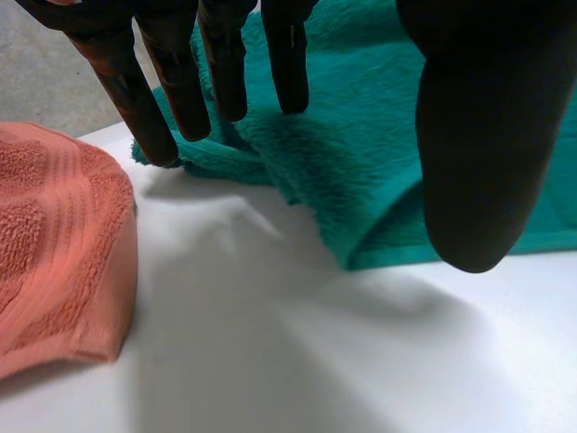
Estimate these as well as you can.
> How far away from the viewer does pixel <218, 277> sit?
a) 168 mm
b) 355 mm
a
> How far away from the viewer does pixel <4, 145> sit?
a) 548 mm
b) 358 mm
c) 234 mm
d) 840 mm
c
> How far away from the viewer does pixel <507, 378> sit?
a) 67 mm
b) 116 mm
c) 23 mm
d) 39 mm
b
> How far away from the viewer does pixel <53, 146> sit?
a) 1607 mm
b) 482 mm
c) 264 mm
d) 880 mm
c
